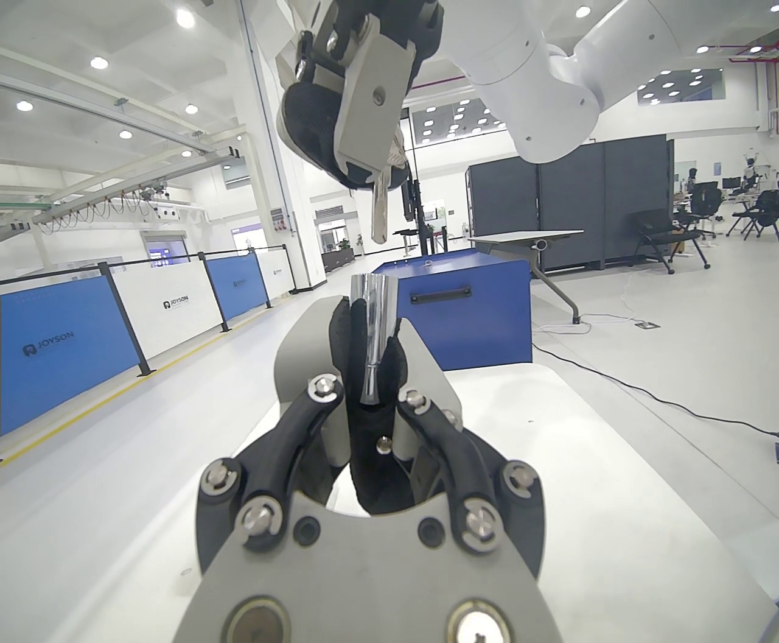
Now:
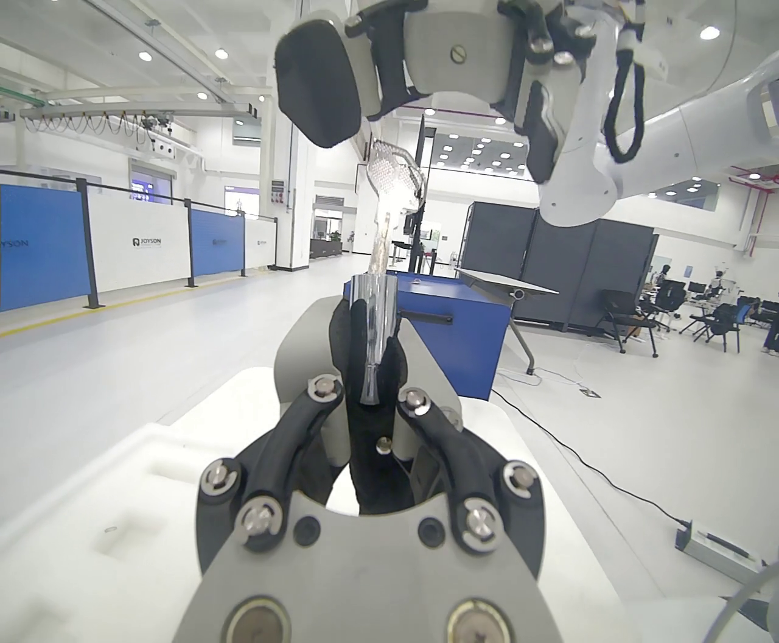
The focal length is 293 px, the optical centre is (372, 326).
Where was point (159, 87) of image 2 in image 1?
[146, 159]
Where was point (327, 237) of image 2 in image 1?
[337, 247]
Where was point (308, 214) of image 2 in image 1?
[313, 231]
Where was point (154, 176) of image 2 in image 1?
[167, 241]
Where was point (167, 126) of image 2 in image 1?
[163, 192]
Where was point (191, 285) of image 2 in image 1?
[225, 329]
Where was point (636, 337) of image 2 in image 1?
[682, 253]
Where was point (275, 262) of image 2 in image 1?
[294, 285]
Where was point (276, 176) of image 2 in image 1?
[273, 205]
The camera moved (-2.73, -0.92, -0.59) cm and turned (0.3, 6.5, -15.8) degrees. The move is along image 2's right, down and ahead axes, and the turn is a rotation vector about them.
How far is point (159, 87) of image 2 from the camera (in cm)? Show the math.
In image 1: (146, 159)
Lens distortion: too large to triangulate
Estimated depth ≈ 461.8 cm
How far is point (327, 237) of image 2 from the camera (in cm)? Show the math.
In image 1: (337, 247)
Lens distortion: small
With the camera's turn undone = (337, 247) rotated by (-0.3, -6.5, 15.8) degrees = (326, 236)
Parallax in x = 326 - 327 = -1 px, too small to triangulate
Estimated depth ≈ 709.4 cm
